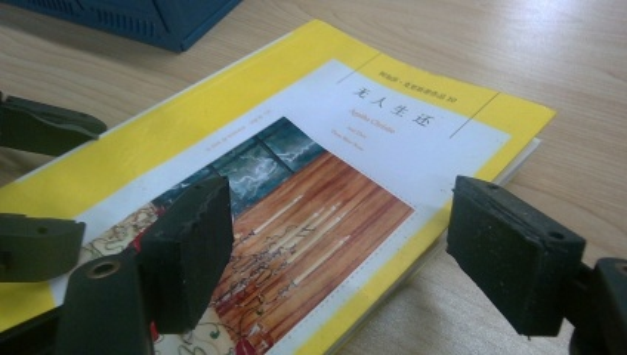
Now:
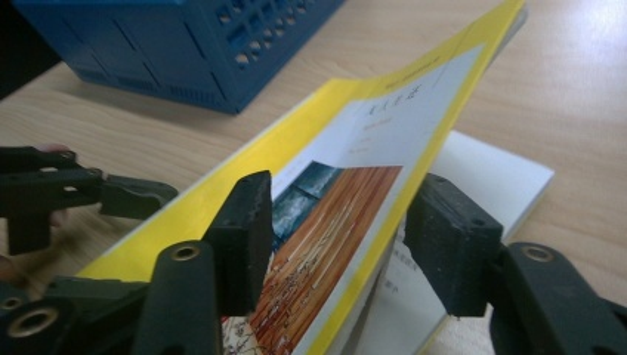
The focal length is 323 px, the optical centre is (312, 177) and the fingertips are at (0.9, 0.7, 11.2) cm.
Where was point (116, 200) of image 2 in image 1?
[22, 128]
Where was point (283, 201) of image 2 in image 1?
[245, 155]
